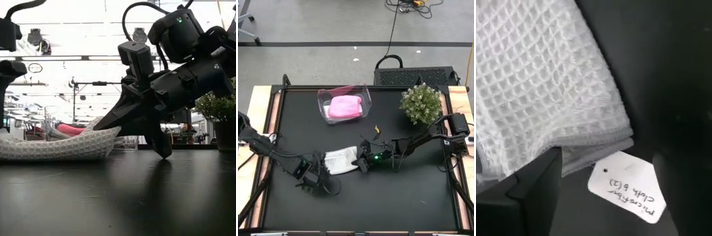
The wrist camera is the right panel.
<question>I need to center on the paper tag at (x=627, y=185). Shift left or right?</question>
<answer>right</answer>
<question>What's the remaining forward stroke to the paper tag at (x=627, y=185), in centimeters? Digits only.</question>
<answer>1.8</answer>
